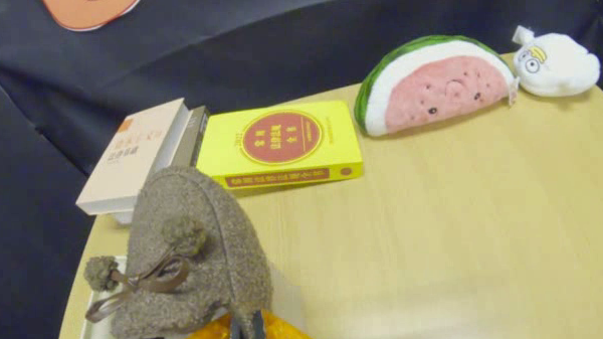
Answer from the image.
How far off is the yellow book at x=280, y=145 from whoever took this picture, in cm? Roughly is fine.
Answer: 53 cm
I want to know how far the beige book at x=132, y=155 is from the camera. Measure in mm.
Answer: 559 mm
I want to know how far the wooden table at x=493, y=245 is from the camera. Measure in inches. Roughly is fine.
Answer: 14 in
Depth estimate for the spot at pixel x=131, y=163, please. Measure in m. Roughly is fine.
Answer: 0.54 m
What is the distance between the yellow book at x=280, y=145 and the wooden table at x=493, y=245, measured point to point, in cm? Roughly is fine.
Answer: 37 cm
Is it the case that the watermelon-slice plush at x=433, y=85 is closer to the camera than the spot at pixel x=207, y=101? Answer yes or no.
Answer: Yes
